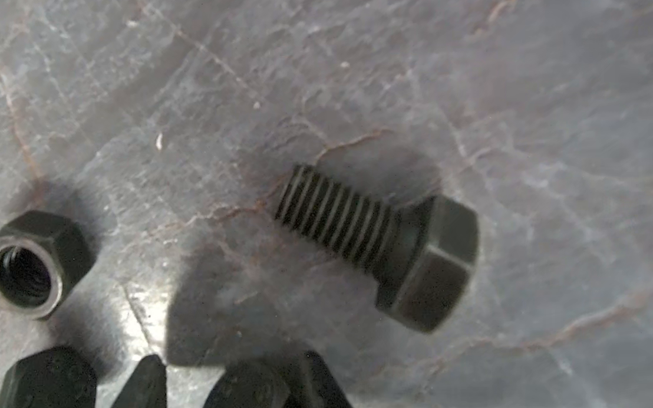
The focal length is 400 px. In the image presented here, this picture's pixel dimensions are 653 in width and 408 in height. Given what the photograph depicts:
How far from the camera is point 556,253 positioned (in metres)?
0.095

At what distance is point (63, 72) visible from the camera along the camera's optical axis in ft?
0.246

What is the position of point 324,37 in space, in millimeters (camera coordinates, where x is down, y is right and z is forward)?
(-31, -1, 77)

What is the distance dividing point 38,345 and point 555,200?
12.8 cm

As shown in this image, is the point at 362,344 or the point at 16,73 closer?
the point at 16,73

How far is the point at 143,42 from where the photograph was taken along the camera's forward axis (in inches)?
2.93

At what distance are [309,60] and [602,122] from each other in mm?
55

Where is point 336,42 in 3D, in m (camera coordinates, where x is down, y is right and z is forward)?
(-0.030, 0.001, 0.078)

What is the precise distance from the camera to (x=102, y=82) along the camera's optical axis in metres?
0.076

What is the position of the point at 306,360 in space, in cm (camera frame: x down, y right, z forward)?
(3.2, -0.6, 9.5)

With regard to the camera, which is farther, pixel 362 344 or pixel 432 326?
pixel 362 344

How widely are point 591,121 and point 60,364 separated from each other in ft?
0.419

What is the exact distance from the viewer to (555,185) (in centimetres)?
9.0

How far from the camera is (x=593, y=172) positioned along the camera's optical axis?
0.090 meters

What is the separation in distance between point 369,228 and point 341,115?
0.022m

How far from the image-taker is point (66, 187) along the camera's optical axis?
0.084m

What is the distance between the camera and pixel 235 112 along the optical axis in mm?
81

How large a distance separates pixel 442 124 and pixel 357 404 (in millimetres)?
66

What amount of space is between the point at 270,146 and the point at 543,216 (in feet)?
0.184

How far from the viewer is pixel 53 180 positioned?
8.3 centimetres
